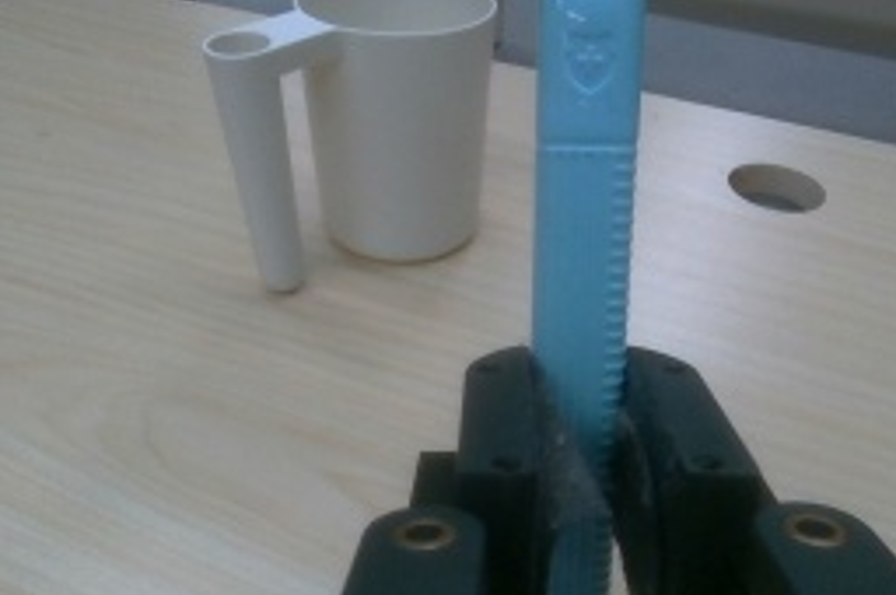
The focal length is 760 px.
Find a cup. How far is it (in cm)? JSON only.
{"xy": [376, 96], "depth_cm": 26.6}
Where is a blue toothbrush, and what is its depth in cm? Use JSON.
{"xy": [579, 152], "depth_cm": 7.6}
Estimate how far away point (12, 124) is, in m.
0.397
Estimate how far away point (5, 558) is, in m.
0.212
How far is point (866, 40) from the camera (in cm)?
144.1
